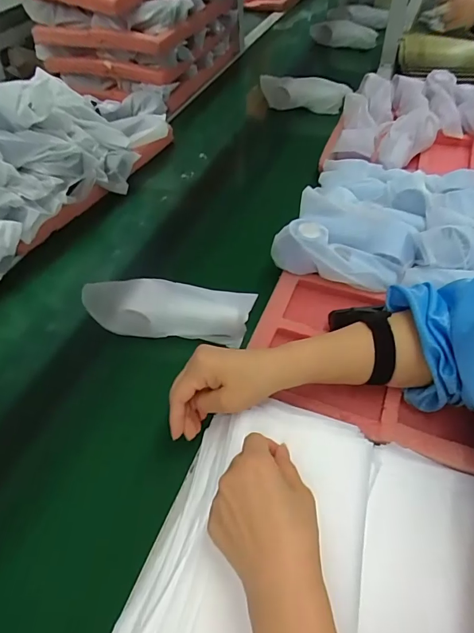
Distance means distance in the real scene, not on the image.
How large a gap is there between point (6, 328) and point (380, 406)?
596 millimetres

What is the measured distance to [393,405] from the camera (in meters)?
0.43

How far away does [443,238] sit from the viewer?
0.51 metres

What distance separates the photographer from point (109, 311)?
507 mm

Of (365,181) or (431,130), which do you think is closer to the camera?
(365,181)

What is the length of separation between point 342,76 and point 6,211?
3.727ft

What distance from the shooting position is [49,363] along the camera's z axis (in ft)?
1.66

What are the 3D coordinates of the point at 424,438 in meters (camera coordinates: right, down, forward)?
(0.185, 0.120, 0.405)

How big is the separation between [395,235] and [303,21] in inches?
82.12

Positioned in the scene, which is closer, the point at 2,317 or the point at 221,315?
the point at 221,315

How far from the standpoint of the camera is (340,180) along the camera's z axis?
63.1 cm

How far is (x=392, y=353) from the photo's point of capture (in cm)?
41.7

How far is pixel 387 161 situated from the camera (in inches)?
27.22

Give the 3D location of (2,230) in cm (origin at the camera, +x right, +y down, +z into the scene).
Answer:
(-33.4, -12.3, 58.6)

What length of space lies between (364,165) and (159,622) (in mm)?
652

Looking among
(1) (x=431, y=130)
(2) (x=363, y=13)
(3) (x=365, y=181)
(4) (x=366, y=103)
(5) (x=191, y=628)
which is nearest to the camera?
(5) (x=191, y=628)

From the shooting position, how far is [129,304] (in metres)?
0.50

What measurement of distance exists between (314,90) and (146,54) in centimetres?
37.9

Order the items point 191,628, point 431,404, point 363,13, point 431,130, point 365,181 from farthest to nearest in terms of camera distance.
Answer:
point 363,13, point 431,130, point 365,181, point 431,404, point 191,628

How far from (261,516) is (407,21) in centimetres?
182.2

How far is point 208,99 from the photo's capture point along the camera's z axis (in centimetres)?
126.1

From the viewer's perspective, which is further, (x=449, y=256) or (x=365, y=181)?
(x=365, y=181)

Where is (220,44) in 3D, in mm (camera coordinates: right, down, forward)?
(-46, -744, 1129)
